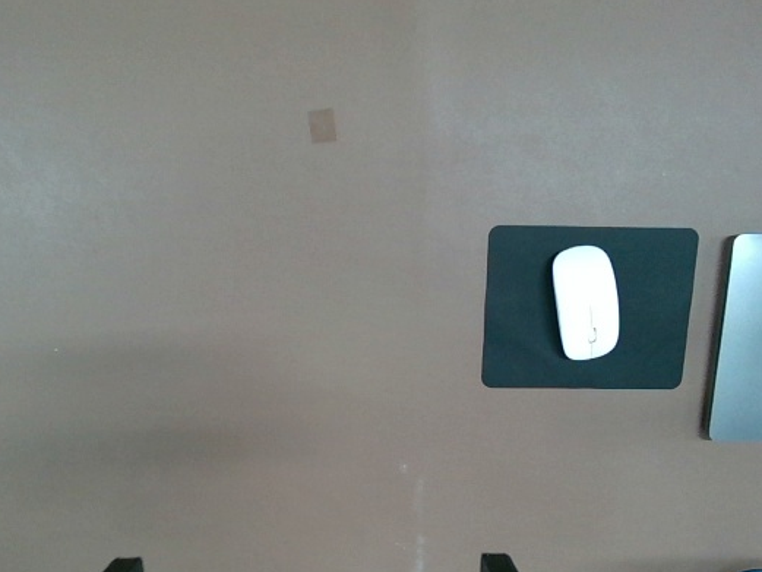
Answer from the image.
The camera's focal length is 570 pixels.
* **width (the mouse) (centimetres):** 6
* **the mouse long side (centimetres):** 11
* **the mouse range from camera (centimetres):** 54
